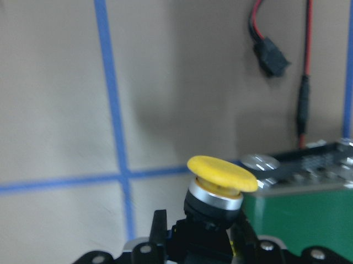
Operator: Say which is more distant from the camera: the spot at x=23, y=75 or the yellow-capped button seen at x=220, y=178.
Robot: When the spot at x=23, y=75 and the yellow-capped button seen at x=220, y=178 are compared by camera distance, the farther is the spot at x=23, y=75.
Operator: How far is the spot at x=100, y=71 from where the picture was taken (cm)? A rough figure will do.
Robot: The distance between the lens and the spot at x=100, y=71 is 24 cm.
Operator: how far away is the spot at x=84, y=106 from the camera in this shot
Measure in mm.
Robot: The camera is separated from the spot at x=84, y=106 by 245 mm.
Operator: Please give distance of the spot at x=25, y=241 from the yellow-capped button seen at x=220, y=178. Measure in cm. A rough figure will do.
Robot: The straight-line distance between the spot at x=25, y=241 and the yellow-capped button seen at x=220, y=178 is 25 cm.
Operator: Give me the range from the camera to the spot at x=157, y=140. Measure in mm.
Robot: Looking through the camera, the spot at x=157, y=140 is about 259 mm away.
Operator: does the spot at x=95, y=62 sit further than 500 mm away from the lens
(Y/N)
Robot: N.
